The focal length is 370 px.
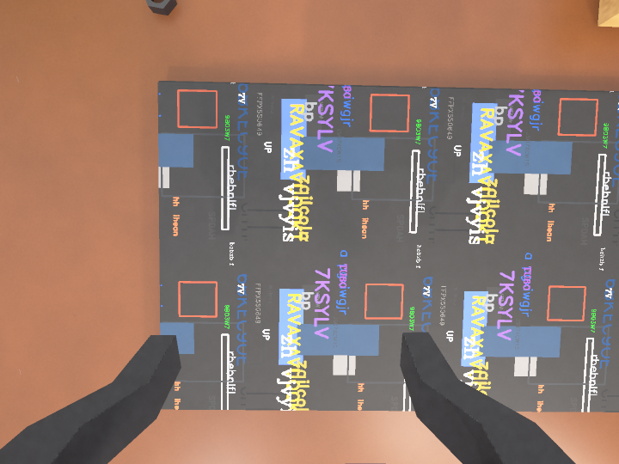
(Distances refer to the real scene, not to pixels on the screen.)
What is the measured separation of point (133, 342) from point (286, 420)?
0.091 meters

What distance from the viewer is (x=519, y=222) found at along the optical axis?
0.606 feet

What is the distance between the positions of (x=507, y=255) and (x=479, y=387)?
0.069 metres

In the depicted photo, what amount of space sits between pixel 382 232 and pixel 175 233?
102mm

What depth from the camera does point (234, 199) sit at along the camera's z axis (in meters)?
0.181

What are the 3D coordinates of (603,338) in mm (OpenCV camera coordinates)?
(151, 55, 189)

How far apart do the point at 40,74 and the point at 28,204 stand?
65mm

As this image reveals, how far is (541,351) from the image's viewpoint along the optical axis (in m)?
0.189

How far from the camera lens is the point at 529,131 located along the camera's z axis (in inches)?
7.16

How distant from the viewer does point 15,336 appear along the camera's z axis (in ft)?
0.634

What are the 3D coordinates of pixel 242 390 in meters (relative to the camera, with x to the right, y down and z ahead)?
(-0.034, 0.081, 0.188)

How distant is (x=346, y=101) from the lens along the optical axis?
0.588ft

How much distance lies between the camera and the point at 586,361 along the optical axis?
19.0 cm

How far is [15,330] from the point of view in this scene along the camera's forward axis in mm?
193

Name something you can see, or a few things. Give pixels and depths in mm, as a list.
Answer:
- book (388, 243): 184 mm
